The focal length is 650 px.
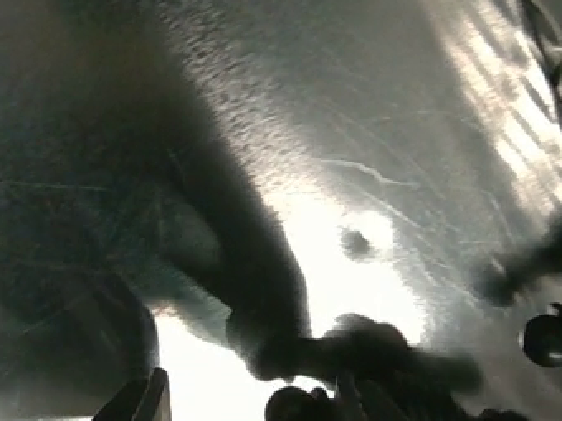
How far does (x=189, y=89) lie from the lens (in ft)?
0.280

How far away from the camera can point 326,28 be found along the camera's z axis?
0.088 metres

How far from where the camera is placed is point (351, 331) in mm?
107

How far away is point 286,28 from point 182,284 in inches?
1.56

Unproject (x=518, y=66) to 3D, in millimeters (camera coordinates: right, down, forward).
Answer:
(35, -21, 97)

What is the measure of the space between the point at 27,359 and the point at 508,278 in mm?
78

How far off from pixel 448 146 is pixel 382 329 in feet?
0.105

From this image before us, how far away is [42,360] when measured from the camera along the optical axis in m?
0.094

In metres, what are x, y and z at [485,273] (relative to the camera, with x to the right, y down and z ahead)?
(0.034, 0.010, 0.110)

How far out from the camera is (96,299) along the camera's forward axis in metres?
0.093

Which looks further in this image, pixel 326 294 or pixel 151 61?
pixel 326 294

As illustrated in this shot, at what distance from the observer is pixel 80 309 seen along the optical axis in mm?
93

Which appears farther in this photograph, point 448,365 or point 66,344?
point 448,365

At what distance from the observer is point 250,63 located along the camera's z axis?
0.086 m

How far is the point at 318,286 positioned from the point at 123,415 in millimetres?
36

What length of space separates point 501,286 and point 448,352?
15mm

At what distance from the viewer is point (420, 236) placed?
0.341 ft

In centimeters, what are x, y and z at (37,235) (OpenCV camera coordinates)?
(-3.3, 0.3, 8.7)

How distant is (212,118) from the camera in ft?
0.288
